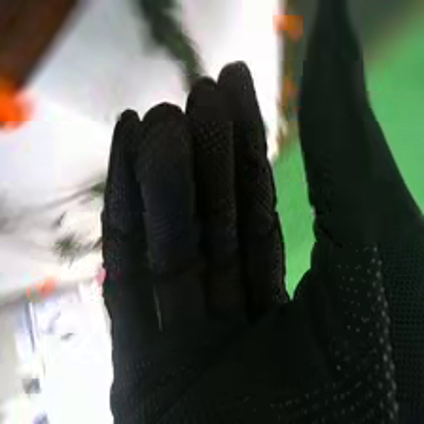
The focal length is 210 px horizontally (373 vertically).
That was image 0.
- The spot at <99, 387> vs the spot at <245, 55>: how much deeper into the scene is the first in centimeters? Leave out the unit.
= 225
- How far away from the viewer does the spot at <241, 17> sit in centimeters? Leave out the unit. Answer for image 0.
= 19
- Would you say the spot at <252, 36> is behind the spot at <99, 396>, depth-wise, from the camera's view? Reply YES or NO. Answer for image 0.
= NO
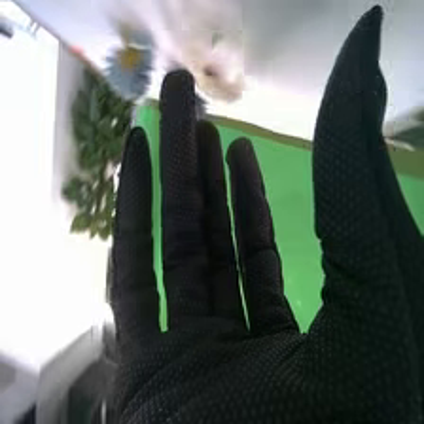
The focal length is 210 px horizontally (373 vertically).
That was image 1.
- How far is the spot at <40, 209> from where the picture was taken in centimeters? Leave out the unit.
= 237
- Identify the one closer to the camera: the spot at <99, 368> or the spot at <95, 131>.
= spot at <95, 131>
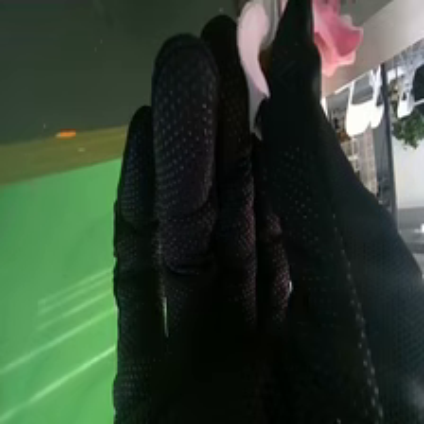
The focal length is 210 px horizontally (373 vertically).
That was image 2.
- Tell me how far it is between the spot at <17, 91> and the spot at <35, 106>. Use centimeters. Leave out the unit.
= 2
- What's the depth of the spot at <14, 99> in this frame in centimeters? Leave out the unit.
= 16
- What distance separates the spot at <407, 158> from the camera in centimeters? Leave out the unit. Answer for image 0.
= 104
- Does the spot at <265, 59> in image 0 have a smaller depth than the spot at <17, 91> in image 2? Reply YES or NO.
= NO
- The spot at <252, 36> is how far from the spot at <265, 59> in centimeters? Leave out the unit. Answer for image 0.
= 4
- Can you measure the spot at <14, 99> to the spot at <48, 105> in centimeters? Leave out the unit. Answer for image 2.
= 2
